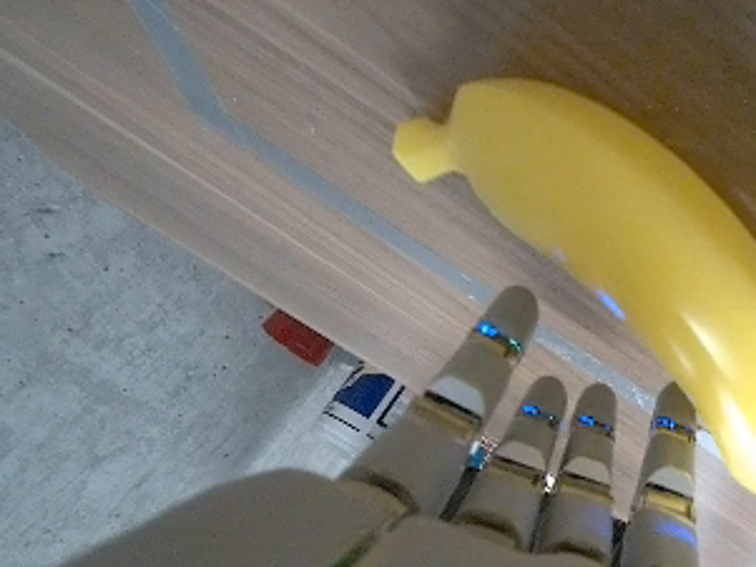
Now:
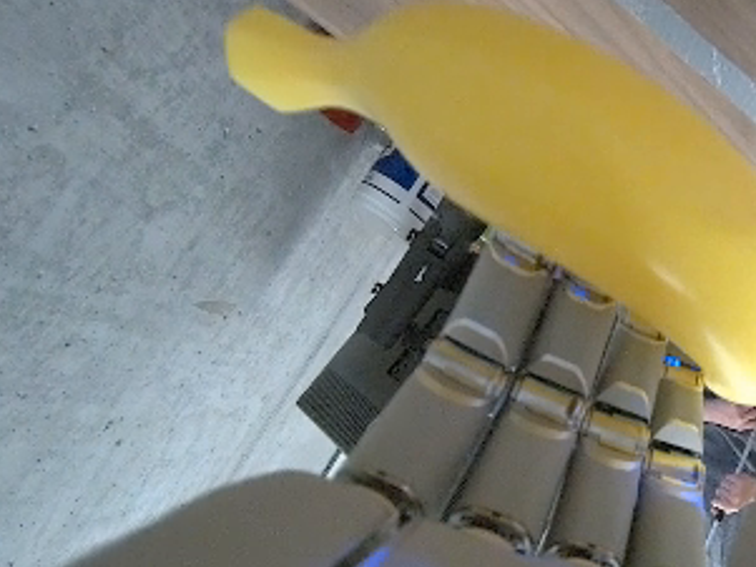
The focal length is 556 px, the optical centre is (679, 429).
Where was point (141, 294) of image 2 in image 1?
[76, 539]
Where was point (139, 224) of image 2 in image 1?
[84, 474]
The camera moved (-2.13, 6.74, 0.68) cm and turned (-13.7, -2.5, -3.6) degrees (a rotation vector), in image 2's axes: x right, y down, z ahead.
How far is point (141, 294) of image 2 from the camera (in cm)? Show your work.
Same point in image 1: (76, 539)
Lens distortion: small, but non-square pixels can throw off triangulation
Depth ≈ 67.7 cm
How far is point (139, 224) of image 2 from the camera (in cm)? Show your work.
Same point in image 1: (84, 474)
Lens distortion: small, but non-square pixels can throw off triangulation
Depth ≈ 61.2 cm
